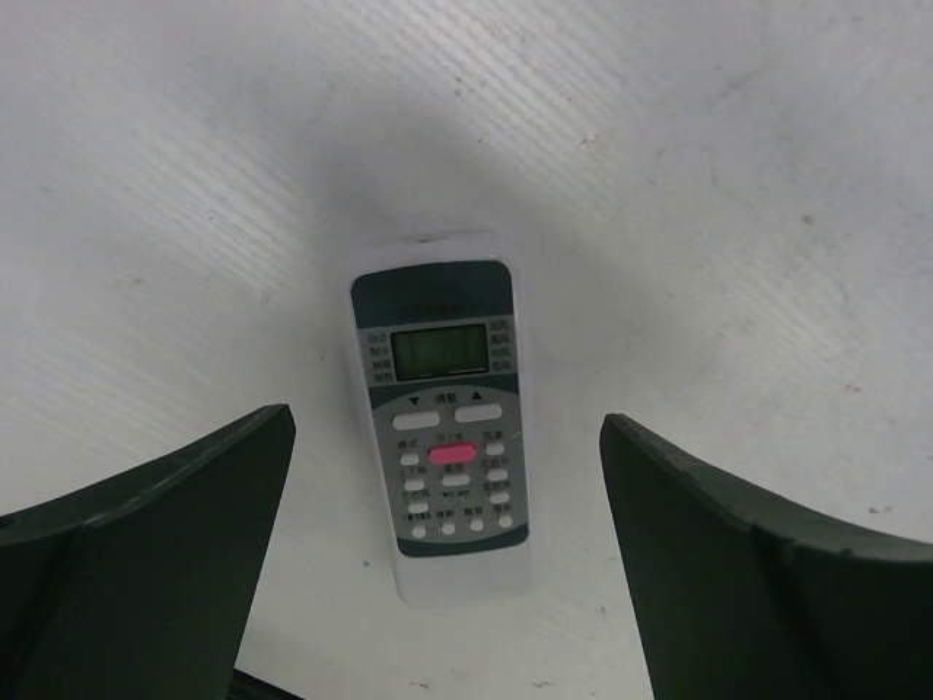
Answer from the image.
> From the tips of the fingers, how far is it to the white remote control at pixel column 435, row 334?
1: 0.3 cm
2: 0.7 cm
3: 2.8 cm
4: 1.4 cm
3: 2.8 cm
